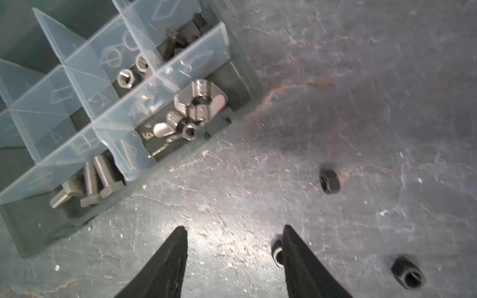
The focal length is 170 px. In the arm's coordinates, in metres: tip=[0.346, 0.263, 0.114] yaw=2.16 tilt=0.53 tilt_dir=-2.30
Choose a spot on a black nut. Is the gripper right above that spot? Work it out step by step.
Black nut: pixel (408, 274)
Spot straight below the gripper: (244, 193)
Offset right in the picture ≈ 0.162 m
Offset up in the picture ≈ -0.069 m
Picture right, in the arm's axes = (cos(yaw), sin(yaw)) = (cos(2.16), sin(2.16)) = (-0.556, 0.831)
Picture up, in the arm's axes = (-sin(yaw), cos(yaw)) = (-0.831, -0.556)
Move = offset right × picture right + offset up × picture up = 0.162 × (-0.556, 0.831) + (-0.069) × (-0.831, -0.556) = (-0.033, 0.173) m
Target = tip + move = (0.346, 0.263) + (-0.033, 0.173) = (0.313, 0.436) m
Distance to move = √((-0.033)² + 0.173²) = 0.176 m
Lined up (within 0.02 m)? 0.176 ≥ 0.02, so no
